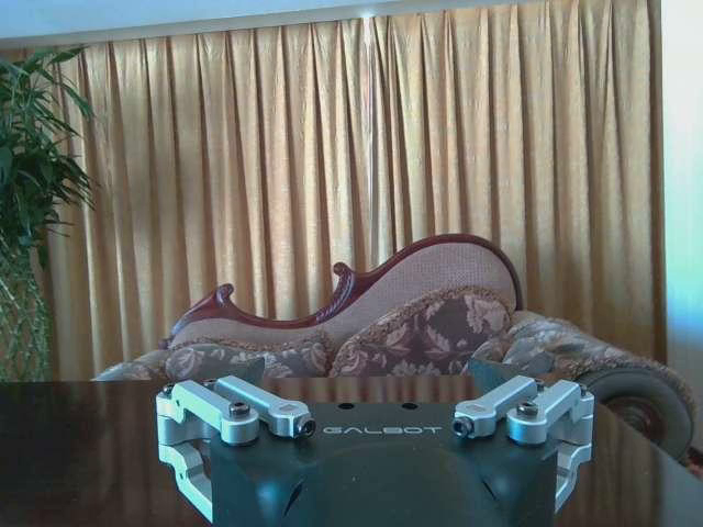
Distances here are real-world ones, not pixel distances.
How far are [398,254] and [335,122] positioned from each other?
37.97 inches

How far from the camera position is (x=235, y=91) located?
8.390 ft

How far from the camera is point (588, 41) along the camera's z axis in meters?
2.393

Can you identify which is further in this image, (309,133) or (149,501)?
(309,133)

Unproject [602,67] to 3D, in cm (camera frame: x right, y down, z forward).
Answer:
(143.9, -111.6, 239.6)

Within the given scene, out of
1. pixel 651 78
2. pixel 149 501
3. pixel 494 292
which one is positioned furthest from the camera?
pixel 651 78

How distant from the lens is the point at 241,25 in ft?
8.146

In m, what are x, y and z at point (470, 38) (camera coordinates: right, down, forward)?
(0.714, -1.306, 2.456)

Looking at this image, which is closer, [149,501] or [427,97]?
[149,501]

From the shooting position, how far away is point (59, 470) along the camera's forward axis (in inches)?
20.59

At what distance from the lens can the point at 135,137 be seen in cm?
260.8

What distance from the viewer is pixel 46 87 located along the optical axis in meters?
2.530

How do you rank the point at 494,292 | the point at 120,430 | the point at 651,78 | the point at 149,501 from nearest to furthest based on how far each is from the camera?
the point at 149,501 < the point at 120,430 < the point at 494,292 < the point at 651,78

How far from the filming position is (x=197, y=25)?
2.455 meters

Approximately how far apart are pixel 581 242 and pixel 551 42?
1.148m

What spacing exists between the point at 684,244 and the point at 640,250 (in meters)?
0.537

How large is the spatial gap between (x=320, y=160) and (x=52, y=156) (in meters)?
1.365

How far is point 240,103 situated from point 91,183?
1046mm

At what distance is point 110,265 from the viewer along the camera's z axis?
2.674m

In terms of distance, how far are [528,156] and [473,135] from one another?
0.333m

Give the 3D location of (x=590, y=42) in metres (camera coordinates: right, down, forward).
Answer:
(1.368, -1.256, 2.392)

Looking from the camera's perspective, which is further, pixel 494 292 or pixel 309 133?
pixel 309 133

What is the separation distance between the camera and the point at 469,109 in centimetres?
248.1
